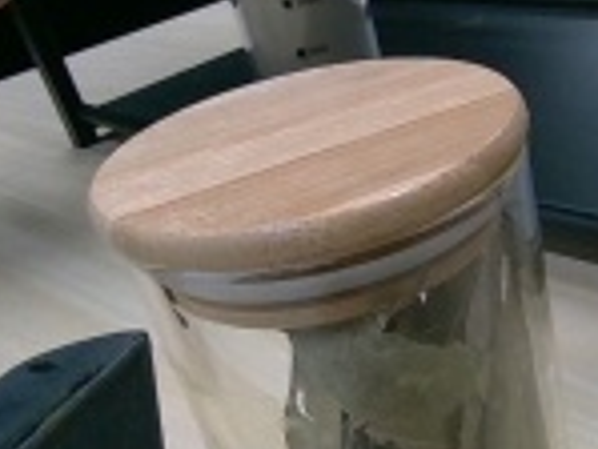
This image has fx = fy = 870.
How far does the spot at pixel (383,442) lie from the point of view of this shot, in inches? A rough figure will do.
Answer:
Its depth is about 5 in.
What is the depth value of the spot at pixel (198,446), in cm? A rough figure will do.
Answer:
Roughly 22 cm.
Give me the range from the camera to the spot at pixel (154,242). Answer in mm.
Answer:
Maybe 104 mm.
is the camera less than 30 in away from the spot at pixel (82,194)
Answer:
yep
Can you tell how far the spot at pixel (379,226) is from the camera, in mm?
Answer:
94 mm.
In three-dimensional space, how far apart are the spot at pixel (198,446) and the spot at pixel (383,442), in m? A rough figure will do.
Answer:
It's about 0.11 m.
